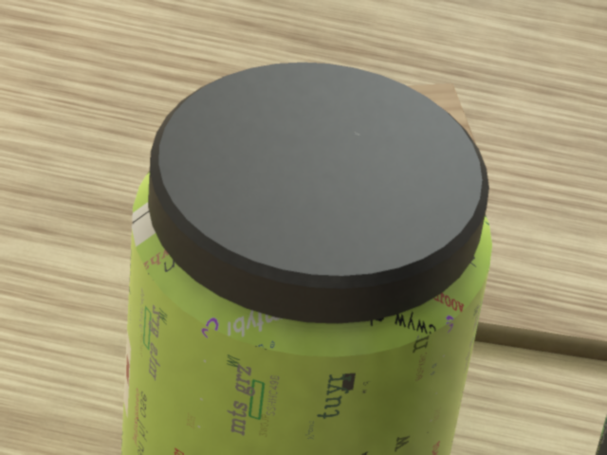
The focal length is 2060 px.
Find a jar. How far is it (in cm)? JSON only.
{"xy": [304, 269], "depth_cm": 45.2}
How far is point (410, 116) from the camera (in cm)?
49.5
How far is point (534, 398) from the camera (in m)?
0.589
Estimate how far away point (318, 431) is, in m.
0.478
